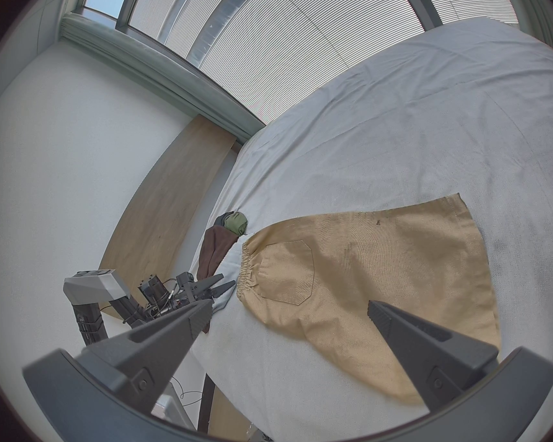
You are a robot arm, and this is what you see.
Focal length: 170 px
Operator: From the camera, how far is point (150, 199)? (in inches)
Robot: Looks like 34.6 inches.
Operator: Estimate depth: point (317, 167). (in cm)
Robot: Point (317, 167) sits about 44.8 centimetres away.
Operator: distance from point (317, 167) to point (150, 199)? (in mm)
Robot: They're about 980 millimetres apart.
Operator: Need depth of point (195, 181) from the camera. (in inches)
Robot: Approximately 42.4 inches.
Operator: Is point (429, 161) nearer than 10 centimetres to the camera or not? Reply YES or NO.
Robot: NO
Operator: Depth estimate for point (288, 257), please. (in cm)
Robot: 34.3 centimetres or so.
